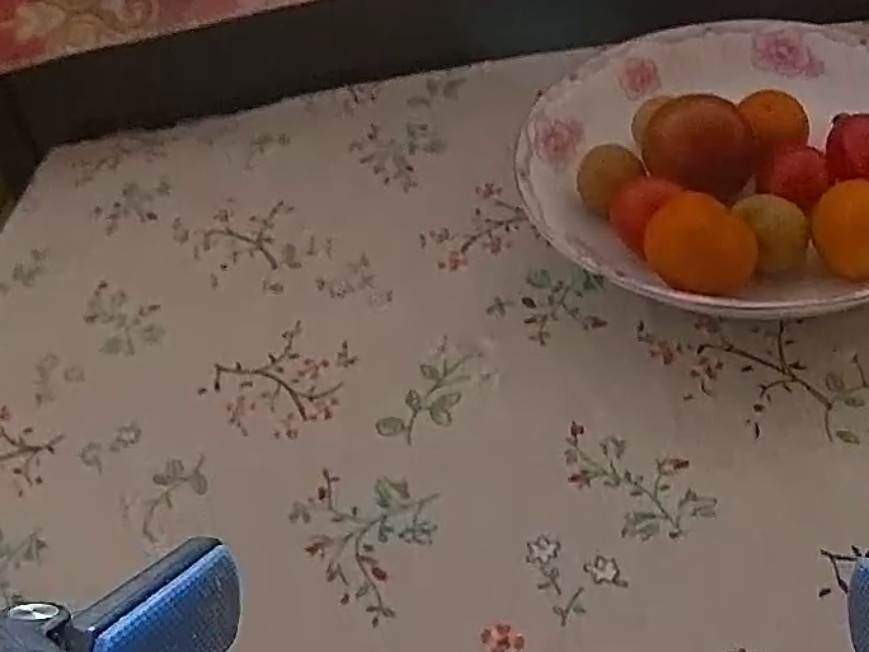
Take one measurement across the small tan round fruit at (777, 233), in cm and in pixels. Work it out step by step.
True size ≈ 2.8 cm
Opposite edges: (762, 194), (792, 271)
Size in pixels = √((792 − 762)² + (271 − 194)²) = 83 px
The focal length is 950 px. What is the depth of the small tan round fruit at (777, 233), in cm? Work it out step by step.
Depth = focal length × true size ÷ size in pixels = 950 × 2.8 ÷ 83 = 32.0 cm
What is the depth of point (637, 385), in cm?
30.9
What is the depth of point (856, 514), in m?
0.264
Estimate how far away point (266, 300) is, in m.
0.361
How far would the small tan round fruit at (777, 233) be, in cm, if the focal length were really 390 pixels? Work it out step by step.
Depth = focal length × true size ÷ size in pixels = 390 × 2.8 ÷ 83 = 13.2 cm
